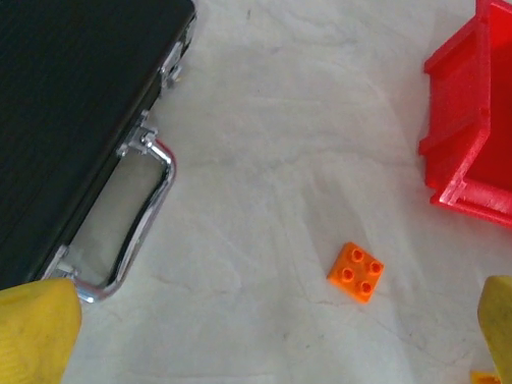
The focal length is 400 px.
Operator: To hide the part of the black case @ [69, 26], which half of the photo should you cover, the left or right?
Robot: left
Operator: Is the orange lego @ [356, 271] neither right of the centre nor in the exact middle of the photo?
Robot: no
